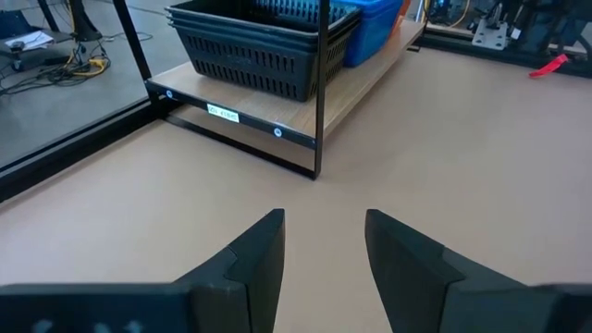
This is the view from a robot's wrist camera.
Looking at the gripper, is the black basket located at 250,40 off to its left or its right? Pretty sure it's left.
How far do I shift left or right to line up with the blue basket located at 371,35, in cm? Looks like 7.5 cm right.
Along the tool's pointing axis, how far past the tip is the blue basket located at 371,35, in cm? 28.9 cm along the approach axis.
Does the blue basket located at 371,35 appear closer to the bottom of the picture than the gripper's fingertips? No.
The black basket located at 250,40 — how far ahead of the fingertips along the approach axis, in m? It's 0.184 m.
